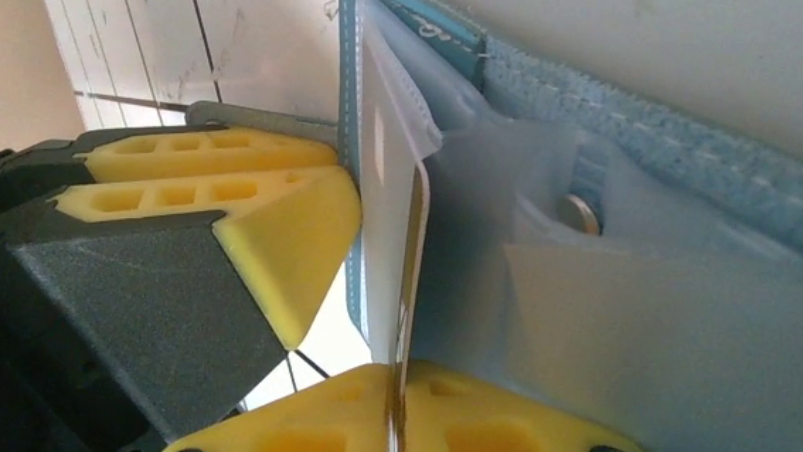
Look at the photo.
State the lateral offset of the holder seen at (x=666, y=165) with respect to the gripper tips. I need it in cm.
Right 3.3cm
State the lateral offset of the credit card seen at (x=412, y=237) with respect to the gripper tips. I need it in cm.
Right 0.3cm
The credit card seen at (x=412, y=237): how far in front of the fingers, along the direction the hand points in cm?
0.9cm
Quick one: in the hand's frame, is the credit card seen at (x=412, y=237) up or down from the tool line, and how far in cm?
Up 2.5cm
